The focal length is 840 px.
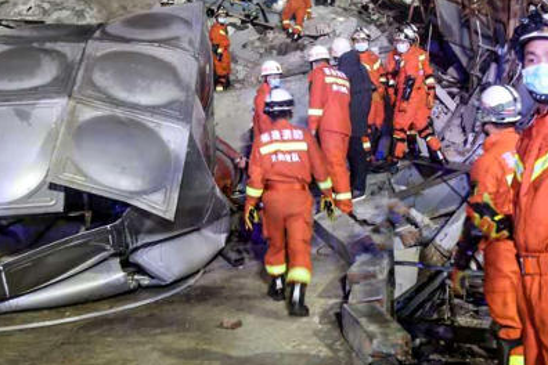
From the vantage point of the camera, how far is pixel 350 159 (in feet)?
31.8

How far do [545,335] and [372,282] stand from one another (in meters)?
3.28

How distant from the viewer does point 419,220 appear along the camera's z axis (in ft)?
25.4

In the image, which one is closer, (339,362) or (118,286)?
(339,362)

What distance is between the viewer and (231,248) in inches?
327

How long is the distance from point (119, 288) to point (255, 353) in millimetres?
1949

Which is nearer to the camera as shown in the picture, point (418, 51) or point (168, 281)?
point (168, 281)

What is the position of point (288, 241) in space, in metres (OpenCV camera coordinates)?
(0.11, 0.43, 6.33)

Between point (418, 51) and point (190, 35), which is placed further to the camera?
point (418, 51)

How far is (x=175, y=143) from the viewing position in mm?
6614

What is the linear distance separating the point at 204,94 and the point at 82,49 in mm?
1272

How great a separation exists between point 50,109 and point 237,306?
2.11 meters

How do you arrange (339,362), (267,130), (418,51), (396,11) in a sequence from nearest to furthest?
(339,362) → (267,130) → (418,51) → (396,11)

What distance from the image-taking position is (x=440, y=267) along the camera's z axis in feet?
22.4

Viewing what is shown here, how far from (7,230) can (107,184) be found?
1.87 meters

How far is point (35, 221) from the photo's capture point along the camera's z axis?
304 inches

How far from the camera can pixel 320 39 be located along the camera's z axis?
13565 mm

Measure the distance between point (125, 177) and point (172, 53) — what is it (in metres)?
1.53

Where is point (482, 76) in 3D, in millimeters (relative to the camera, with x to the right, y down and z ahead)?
(2886, -1467, 11423)

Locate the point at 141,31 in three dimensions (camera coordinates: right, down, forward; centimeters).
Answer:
(-119, -137, 750)

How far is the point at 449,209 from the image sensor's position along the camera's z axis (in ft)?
30.0

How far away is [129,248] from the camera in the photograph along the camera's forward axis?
701cm

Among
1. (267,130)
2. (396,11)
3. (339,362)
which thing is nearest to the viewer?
(339,362)
